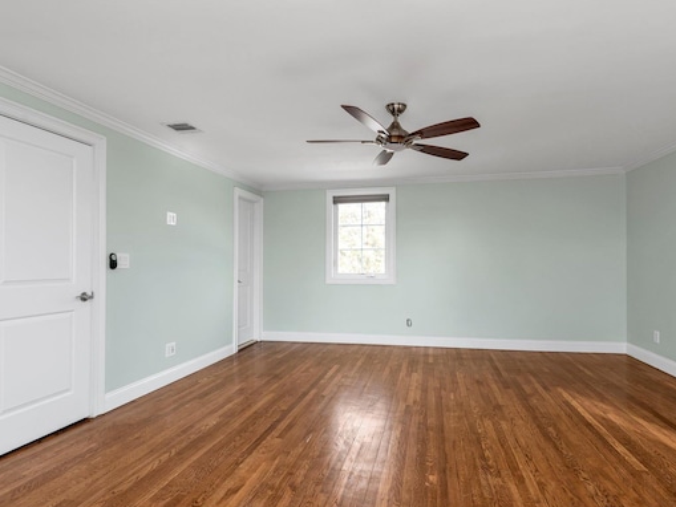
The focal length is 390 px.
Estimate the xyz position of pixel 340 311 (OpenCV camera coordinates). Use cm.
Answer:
(6, 86, 590)

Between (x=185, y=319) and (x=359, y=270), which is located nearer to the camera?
(x=185, y=319)

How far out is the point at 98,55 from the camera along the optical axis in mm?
2369

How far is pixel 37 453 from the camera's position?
266 cm

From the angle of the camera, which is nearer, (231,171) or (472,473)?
(472,473)

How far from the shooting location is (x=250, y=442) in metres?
2.71

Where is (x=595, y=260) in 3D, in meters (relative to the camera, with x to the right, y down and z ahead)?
(3.43, 0.10, 5.04)

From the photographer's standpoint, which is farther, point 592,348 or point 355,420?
point 592,348

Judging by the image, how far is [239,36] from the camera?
2116mm

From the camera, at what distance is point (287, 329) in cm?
611

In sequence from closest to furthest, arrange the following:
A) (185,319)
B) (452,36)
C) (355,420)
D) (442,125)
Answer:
(452,36) → (442,125) → (355,420) → (185,319)

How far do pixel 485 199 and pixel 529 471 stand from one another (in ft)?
12.8

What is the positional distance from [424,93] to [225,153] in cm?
249

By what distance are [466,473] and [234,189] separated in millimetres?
4369

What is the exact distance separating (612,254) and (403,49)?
4.46m

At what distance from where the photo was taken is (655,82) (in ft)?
8.28

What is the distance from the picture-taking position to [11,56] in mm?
2416

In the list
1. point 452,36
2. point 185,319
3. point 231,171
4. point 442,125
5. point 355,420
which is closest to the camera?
point 452,36

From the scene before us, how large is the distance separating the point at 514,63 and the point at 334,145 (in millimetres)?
1996

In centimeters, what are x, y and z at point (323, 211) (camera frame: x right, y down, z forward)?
(-20, -63, 600)

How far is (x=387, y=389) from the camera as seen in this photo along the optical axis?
3741 millimetres

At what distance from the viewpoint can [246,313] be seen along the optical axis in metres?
6.02

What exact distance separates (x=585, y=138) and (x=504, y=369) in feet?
8.47
